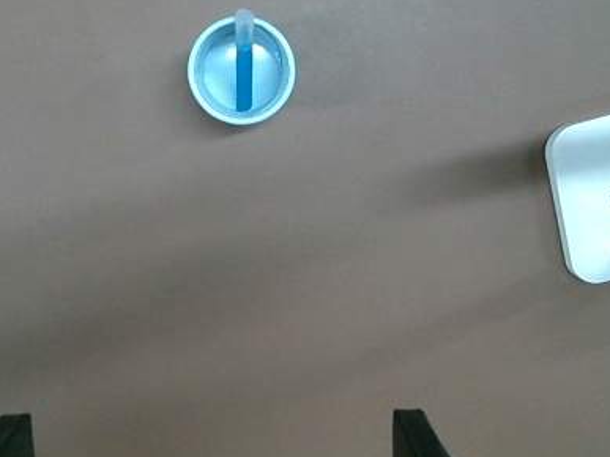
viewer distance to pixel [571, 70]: 61.9 cm.
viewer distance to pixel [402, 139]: 62.3 cm.
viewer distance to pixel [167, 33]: 58.3 cm.
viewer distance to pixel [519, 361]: 68.4 cm.
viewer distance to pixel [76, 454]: 67.4 cm.
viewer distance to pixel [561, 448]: 71.1 cm.
